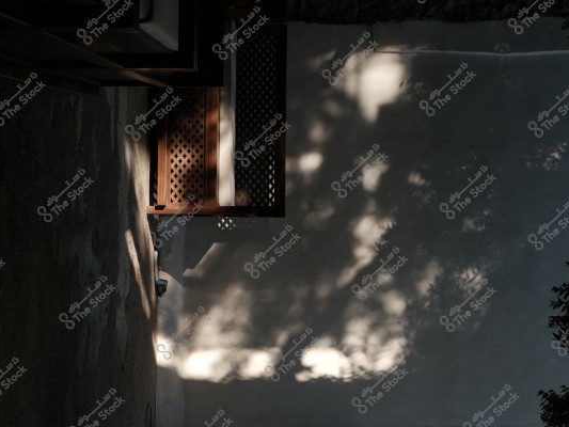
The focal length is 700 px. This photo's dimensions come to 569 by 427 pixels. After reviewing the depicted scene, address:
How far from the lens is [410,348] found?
7.76m

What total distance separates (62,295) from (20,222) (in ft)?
2.95

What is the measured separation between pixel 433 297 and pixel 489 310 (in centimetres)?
62

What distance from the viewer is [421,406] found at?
775cm

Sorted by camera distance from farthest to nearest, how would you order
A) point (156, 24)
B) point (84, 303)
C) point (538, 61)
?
1. point (538, 61)
2. point (84, 303)
3. point (156, 24)

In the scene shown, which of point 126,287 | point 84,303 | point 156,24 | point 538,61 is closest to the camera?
point 156,24

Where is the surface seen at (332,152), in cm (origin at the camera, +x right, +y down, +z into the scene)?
(53, -68, 775)

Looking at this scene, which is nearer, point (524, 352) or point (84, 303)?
point (84, 303)

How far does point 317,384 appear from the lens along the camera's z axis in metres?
7.81

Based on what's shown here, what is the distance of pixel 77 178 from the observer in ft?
16.7

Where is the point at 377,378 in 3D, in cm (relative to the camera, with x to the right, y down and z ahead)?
(104, 184, 779)

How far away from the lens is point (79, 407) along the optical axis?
5.17m

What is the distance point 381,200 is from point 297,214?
0.95m

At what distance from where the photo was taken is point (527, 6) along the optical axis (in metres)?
7.69

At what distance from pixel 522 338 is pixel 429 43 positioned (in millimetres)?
3426

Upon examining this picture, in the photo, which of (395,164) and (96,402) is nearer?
(96,402)

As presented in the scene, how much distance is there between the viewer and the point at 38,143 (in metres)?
4.31

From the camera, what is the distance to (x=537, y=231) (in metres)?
7.68

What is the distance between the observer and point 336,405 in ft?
25.5

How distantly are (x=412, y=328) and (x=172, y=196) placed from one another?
302cm

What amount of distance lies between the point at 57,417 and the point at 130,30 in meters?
2.84

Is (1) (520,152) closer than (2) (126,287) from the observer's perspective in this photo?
No

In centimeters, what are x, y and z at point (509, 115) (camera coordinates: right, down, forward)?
(247, -107, 763)
